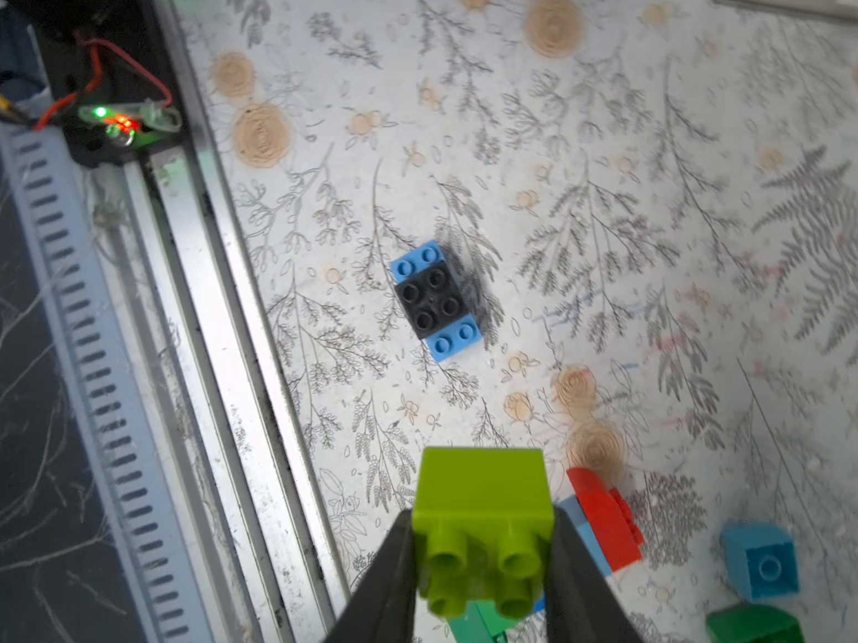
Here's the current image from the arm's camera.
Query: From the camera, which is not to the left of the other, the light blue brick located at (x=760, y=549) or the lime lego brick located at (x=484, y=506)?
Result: The light blue brick
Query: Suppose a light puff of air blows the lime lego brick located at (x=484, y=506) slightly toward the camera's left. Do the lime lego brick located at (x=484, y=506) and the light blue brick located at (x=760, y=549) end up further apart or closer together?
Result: Further apart
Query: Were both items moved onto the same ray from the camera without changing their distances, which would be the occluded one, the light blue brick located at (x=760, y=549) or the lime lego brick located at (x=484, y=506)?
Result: The light blue brick
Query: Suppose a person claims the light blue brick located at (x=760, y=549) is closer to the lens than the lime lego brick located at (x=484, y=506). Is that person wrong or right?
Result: Wrong
